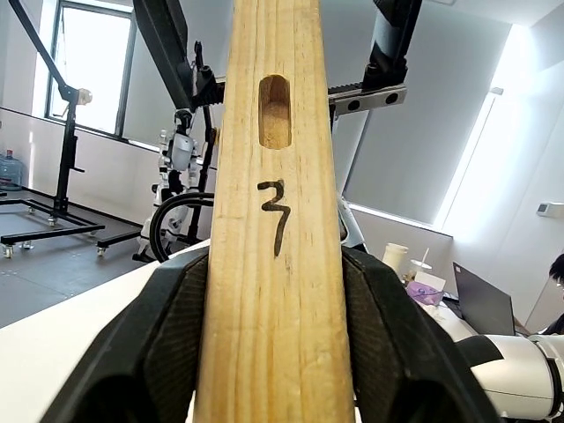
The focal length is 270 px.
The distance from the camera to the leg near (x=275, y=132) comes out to 10.2 cm.
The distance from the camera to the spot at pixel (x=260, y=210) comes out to 8.6 cm.
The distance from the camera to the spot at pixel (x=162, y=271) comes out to 7.1 cm.
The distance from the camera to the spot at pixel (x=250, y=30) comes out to 11.4 cm.
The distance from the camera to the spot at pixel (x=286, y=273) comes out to 7.7 cm.
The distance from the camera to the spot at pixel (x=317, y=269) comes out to 7.7 cm.
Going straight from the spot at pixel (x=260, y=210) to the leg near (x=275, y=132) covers 3.5 cm.
